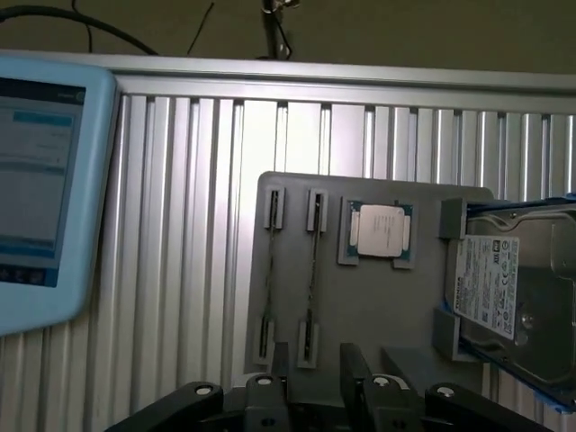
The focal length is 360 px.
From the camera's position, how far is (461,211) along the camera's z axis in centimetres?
27.1

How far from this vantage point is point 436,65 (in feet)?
3.895

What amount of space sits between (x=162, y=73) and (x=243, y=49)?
1.025m

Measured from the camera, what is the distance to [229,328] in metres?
0.316

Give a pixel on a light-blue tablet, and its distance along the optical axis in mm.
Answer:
(36, 180), 288 mm

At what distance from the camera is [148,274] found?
31.7 centimetres

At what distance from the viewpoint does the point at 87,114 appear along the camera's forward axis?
11.36 inches

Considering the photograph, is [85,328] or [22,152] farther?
[85,328]

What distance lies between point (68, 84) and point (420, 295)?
346 millimetres

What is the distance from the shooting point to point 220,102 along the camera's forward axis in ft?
1.059

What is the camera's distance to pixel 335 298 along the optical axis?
0.305m

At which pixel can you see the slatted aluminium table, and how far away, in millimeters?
(181, 226), 319 millimeters

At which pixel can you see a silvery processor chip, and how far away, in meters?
(378, 229), 0.294 meters

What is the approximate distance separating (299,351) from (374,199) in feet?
0.467

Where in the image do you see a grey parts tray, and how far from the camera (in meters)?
[378,315], 0.304 meters

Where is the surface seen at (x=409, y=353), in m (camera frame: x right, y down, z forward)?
(0.100, 0.109, 0.289)

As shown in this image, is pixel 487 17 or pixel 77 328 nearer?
pixel 77 328

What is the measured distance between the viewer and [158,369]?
31.3cm

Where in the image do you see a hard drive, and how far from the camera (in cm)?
(513,288), 21.0 cm

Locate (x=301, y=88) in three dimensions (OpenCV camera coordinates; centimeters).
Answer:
(1.3, -12.0, 32.2)

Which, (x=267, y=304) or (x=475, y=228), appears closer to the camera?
(x=475, y=228)

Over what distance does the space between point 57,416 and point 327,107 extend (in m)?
0.368
